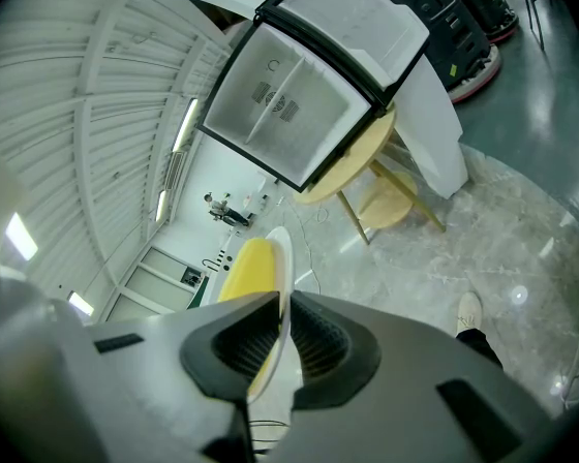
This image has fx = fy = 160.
<question>Is the point at (x=375, y=266) further away from the camera than the corn located at (x=246, y=269)? Yes or no?</question>
<answer>Yes.</answer>
<question>Quick one: depth of the point at (x=244, y=340) in centimeters? Round it. Answer in a sentence.</question>
<answer>I'd estimate 7cm.</answer>
<question>distance from camera to the point at (x=253, y=109) in centimeters? Round it. Answer in a sentence.</question>
<answer>That's 55cm.</answer>
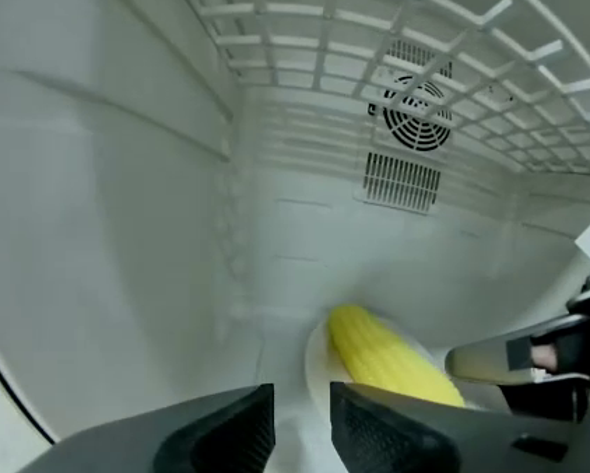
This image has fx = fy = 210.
<question>Is the point at (x=182, y=220) further away from the camera than the point at (x=111, y=248)? Yes or no?</question>
<answer>Yes.</answer>
<question>Quick one: depth of the point at (x=474, y=196) in centimeters? Round it. Answer in a sentence.</question>
<answer>I'd estimate 21cm.</answer>
<question>distance from camera to the point at (x=133, y=363) in centimeters? Round it. Answer in a sentence.</question>
<answer>That's 7cm.</answer>
